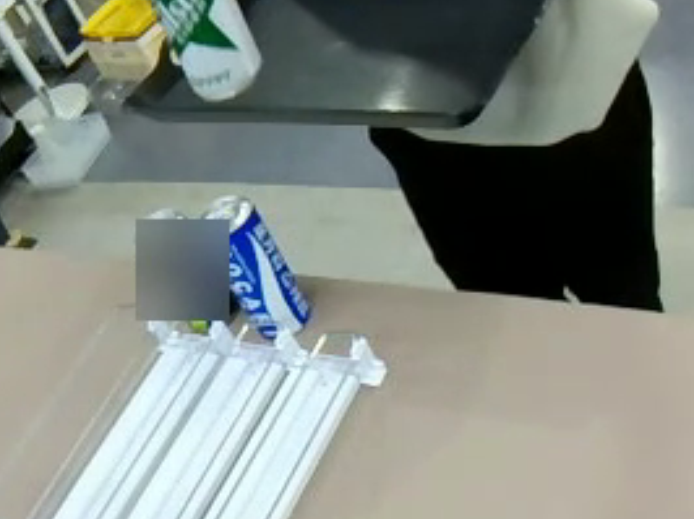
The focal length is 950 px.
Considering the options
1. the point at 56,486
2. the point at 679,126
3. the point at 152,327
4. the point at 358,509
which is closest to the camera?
the point at 358,509

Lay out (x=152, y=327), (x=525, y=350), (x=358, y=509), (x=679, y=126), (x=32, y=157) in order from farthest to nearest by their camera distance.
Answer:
(x=32, y=157) → (x=679, y=126) → (x=152, y=327) → (x=525, y=350) → (x=358, y=509)

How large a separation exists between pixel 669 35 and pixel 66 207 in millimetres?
1912

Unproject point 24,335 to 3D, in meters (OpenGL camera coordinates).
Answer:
(-0.348, -0.078, -0.989)

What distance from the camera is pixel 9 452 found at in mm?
863

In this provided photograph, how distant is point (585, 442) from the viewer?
65.0cm

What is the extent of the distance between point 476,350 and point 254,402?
190 millimetres

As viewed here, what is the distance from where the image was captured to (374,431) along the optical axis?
0.724m

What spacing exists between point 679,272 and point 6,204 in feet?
7.477

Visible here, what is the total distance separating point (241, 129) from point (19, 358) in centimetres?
202.0

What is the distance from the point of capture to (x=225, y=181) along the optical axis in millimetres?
2747

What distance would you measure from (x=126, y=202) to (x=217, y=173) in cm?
31.4

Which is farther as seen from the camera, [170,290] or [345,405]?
[170,290]

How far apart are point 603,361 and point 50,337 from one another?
574 mm

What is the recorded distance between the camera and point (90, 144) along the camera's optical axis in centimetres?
315.7

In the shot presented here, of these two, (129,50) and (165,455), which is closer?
(165,455)

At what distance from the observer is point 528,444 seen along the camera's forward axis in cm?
66.7

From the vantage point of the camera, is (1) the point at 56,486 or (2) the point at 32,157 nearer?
(1) the point at 56,486

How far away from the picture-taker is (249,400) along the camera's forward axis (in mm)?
788

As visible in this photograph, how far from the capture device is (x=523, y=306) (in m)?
0.761

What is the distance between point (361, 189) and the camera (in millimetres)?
2481

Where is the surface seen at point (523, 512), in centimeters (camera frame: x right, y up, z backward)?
(12.2, -17.1, -62.9)

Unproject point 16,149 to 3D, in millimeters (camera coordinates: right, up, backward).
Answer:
(-1180, 411, -3285)
